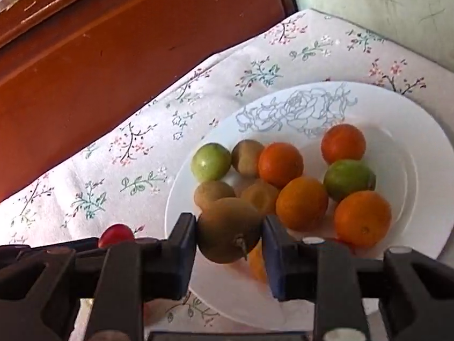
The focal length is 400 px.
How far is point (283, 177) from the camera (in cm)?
26.0
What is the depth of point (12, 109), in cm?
36.1
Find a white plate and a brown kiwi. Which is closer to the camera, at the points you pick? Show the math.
White plate: pixel (409, 152), depth ≈ 25.2 cm
Brown kiwi: pixel (230, 224), depth ≈ 13.1 cm
Compare the depths: 13.1 < 25.2
Closer to the camera: brown kiwi
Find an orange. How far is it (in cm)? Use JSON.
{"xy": [361, 217], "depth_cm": 20.7}
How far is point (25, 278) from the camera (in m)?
0.075
